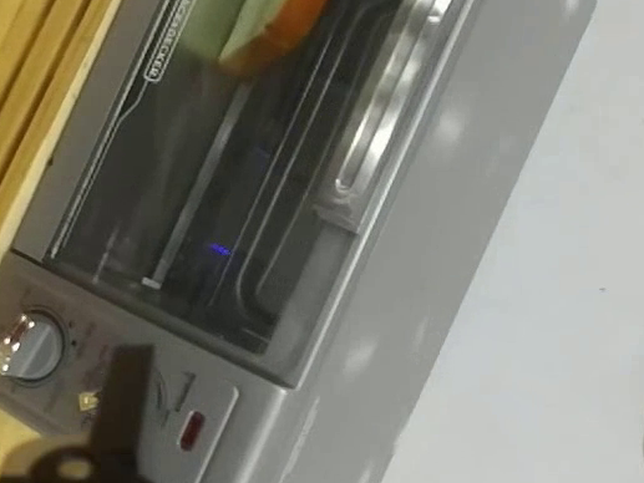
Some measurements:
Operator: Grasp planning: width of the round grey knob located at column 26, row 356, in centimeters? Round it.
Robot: 3 cm
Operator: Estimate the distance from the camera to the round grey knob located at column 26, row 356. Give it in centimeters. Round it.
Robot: 48 cm
